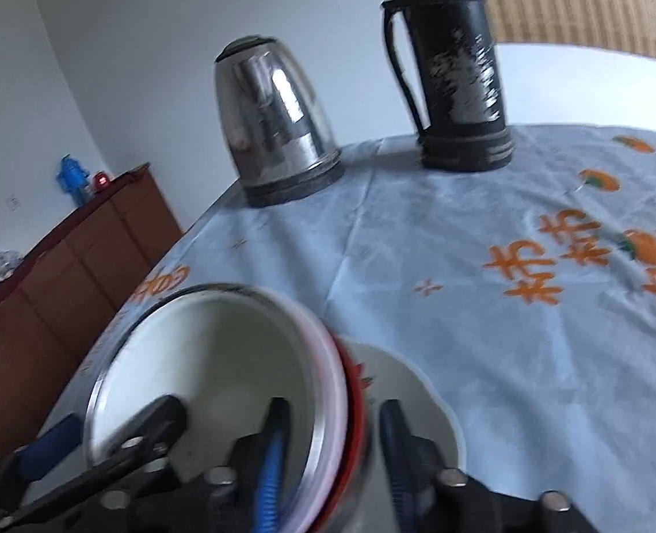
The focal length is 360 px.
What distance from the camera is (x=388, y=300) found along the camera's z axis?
26.4 cm

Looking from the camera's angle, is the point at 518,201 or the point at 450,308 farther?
the point at 518,201

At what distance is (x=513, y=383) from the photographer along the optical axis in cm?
17.5

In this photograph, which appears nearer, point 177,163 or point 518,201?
point 518,201

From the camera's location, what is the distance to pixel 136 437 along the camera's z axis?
11.0 cm

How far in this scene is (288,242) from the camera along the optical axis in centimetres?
39.0

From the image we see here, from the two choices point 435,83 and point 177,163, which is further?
point 177,163

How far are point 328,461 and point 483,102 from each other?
426 millimetres

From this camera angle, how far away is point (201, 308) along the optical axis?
0.134 meters

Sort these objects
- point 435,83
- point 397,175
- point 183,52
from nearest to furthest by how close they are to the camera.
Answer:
point 435,83
point 397,175
point 183,52

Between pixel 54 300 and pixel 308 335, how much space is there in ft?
6.388

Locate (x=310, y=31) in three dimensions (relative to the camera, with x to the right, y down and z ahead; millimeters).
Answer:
(-86, -1154, 1449)

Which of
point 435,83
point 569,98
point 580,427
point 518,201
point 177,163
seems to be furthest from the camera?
point 177,163

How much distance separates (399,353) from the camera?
0.220 metres

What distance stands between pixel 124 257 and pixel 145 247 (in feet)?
0.669

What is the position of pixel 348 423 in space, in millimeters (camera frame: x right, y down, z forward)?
(6, 44, 93)

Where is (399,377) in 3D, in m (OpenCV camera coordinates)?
(0.033, 0.051, 0.155)

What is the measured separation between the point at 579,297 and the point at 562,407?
0.315 feet

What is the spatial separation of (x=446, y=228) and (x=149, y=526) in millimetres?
325

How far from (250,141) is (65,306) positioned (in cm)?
168.1

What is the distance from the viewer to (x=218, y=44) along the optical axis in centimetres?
156.6

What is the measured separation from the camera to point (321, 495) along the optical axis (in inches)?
3.02

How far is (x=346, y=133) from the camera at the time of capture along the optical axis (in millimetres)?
1752
